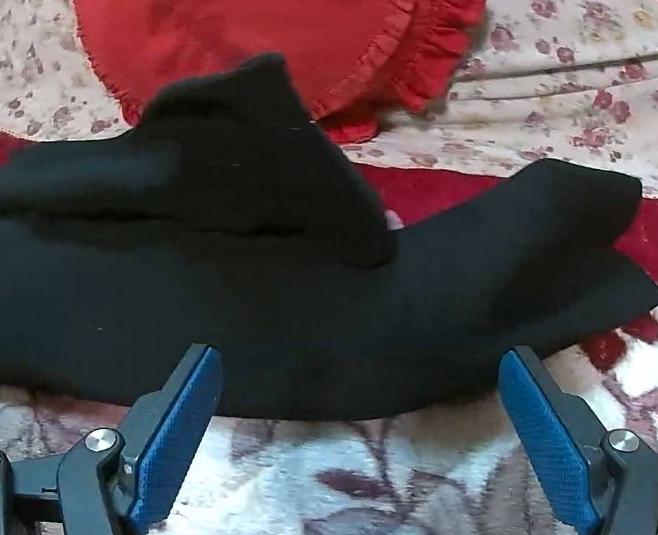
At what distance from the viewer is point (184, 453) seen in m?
0.09

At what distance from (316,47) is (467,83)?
0.16m

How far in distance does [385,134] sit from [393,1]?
154 millimetres

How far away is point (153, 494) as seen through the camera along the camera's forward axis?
0.235 ft

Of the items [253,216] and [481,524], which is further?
[253,216]

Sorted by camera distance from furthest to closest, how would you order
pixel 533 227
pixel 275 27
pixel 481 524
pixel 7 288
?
pixel 275 27 > pixel 7 288 > pixel 533 227 > pixel 481 524

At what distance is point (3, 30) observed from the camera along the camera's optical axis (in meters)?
0.53

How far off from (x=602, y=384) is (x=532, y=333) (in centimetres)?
5.4

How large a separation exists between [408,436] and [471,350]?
53 millimetres

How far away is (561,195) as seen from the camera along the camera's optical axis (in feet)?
0.71

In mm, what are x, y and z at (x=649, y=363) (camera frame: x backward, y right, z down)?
(-199, 185, 60)

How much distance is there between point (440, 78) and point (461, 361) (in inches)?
11.54

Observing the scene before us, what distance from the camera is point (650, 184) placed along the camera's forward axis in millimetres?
347

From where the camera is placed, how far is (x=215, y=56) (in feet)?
1.17

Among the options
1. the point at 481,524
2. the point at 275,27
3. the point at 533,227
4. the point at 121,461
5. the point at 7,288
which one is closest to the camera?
the point at 121,461

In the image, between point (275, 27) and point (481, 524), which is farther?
point (275, 27)

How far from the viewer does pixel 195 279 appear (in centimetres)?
26.1

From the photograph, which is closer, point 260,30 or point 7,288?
point 7,288

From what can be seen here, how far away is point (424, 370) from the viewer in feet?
0.69

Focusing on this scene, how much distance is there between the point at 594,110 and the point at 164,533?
51.1 cm

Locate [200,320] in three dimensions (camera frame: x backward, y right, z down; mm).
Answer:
(-244, -75, 31)

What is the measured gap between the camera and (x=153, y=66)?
378 mm

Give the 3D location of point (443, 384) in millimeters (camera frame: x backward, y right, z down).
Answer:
(-205, 56, 59)
